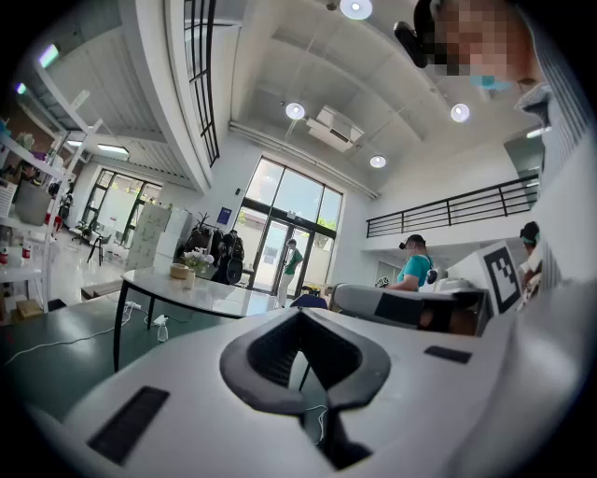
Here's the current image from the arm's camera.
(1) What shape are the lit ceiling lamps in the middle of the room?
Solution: They are round.
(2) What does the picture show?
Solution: A fisheye view from a gripper camera shows a bright, high-ceilinged room with tables, several people, a railed balcony and tall glass doors.
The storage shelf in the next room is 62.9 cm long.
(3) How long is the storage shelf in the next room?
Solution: The storage shelf in the next room is 62.9 cm long.
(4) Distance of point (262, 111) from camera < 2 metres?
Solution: nope
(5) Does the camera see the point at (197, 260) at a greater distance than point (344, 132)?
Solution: nope
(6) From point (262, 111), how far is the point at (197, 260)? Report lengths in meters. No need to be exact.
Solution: 5.6 metres
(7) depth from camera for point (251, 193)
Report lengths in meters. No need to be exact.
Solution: 4.4 metres
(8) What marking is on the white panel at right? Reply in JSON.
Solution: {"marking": "black and white square fiducial-style pattern"}
